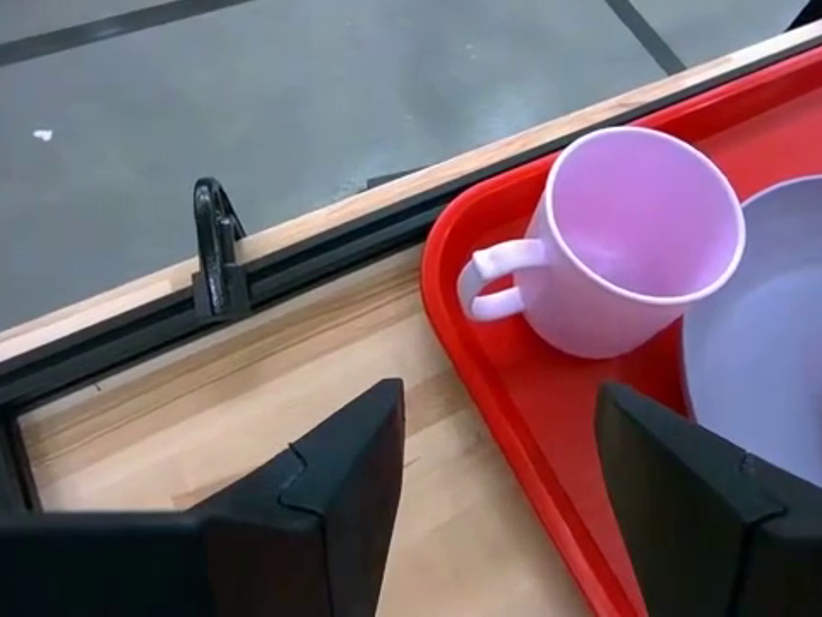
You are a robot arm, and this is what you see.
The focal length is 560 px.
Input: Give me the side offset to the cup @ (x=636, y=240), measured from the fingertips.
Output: Right by 8.6 cm.
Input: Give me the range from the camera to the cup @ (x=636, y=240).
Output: Around 30.1 cm.
